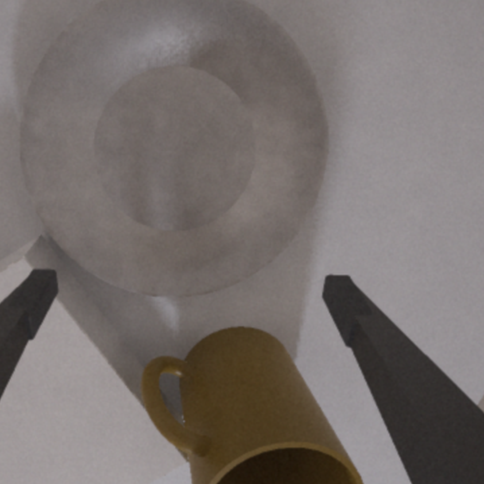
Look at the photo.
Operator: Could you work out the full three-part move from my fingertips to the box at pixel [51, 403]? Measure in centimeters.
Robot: Go 8.0 centimetres to the left, 11.5 centimetres down and 5.4 centimetres forward.
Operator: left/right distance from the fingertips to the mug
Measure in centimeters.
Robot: Best guess: 2.8 centimetres to the right.
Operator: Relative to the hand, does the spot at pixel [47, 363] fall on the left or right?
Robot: Left!
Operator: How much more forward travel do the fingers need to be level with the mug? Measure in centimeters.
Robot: 2.1 centimetres.
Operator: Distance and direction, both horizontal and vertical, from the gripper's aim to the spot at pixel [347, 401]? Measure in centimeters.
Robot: Jog 11.7 centimetres to the right and 16.5 centimetres down.
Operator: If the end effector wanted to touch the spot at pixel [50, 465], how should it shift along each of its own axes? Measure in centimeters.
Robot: It needs 8.4 centimetres to the left, 15.9 centimetres down and 4.7 centimetres forward.
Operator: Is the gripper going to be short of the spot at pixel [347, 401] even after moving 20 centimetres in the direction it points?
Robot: no
